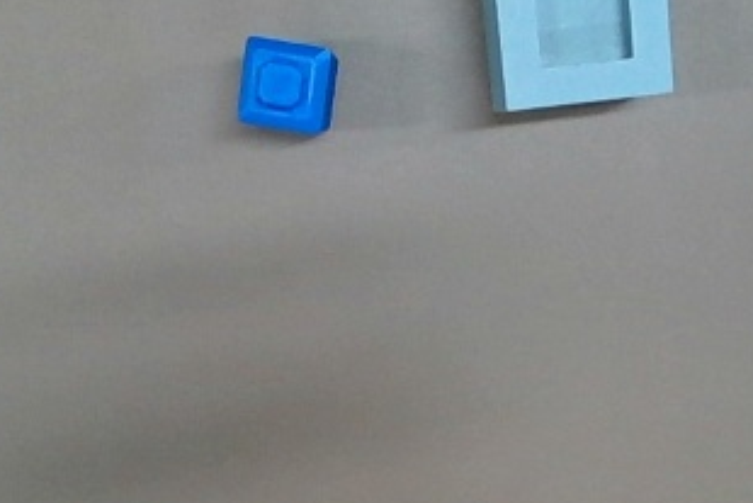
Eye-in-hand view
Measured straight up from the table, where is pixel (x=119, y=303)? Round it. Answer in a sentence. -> Measured up from the table, pixel (x=119, y=303) is at 0 inches.
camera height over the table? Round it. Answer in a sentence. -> The camera is 23 inches above the table.
